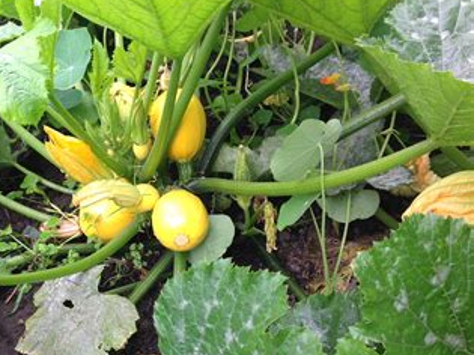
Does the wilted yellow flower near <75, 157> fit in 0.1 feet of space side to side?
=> no
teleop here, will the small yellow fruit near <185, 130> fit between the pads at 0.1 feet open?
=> no
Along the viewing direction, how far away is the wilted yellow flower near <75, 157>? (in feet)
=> 5.2
